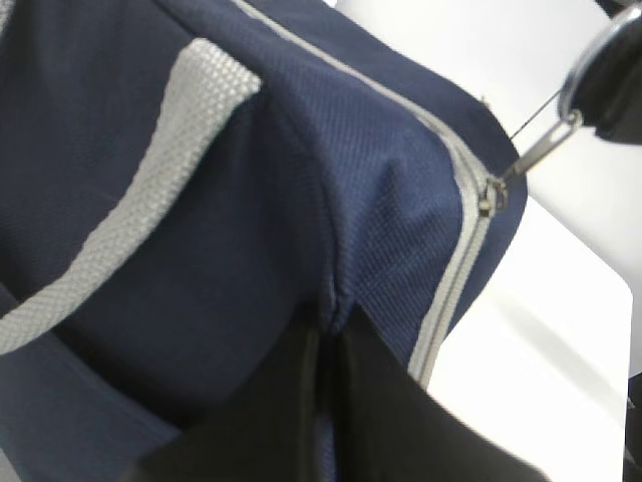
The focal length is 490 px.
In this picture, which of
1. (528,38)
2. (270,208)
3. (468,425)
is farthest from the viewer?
(528,38)

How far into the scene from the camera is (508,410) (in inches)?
16.48

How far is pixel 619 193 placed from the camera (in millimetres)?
679

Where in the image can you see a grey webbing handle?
(131,201)

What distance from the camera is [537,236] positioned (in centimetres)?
65.7

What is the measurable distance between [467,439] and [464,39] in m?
0.702

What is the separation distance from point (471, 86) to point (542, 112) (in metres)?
0.101

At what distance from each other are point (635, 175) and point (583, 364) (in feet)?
0.952

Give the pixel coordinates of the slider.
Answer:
(491,196)

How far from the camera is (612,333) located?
589mm

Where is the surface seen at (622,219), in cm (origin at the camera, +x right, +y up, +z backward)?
(42.0, 0.6, -69.5)

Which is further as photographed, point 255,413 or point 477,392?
point 477,392

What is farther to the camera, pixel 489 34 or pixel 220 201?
pixel 489 34

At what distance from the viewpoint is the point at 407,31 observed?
719mm

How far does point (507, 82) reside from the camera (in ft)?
2.227

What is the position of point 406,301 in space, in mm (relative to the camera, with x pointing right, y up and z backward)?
(20, -19, -118)

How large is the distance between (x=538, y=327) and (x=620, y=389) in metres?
0.108

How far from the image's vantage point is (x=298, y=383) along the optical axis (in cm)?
8.1

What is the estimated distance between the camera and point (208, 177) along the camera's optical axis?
0.116 metres
